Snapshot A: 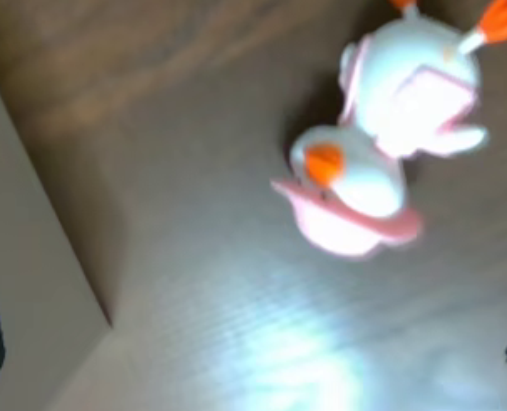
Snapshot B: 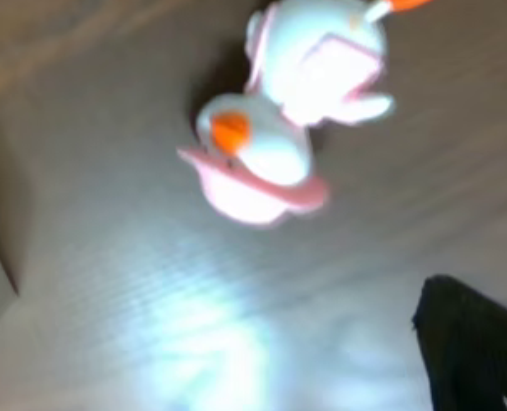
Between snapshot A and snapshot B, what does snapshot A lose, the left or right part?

right

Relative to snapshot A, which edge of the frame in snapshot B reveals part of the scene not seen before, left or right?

right

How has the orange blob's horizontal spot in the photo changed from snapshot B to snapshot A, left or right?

right

